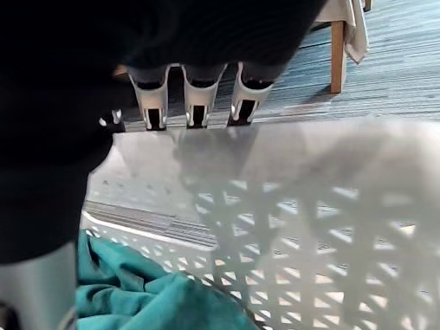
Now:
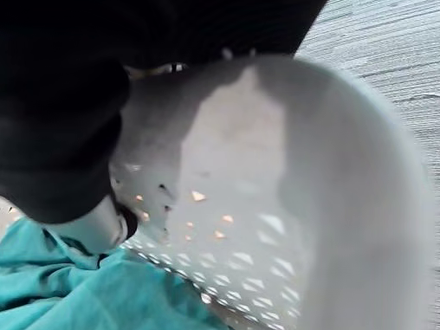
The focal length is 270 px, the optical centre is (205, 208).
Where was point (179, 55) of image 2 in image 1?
on the gripper
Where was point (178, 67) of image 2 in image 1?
moved
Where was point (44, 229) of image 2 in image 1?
moved
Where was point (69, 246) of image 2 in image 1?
on the gripper
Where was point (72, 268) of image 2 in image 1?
on the gripper
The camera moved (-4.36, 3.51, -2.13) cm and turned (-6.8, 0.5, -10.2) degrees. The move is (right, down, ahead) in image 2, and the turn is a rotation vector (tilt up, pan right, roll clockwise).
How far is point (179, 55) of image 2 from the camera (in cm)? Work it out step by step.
In image 1: it moves with the camera, so can't triangulate
Depth by eye ≈ 6.3 cm
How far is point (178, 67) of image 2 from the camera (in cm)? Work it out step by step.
In image 1: it moved, so can't triangulate
Depth by eye ≈ 6.3 cm
